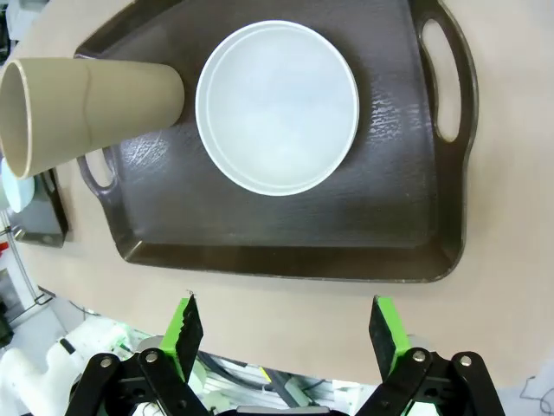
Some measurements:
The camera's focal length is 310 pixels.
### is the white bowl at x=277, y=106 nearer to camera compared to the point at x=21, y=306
yes

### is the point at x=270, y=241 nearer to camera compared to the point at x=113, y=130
no

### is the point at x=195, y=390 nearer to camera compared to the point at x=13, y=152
no

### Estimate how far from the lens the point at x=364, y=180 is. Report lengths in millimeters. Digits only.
237

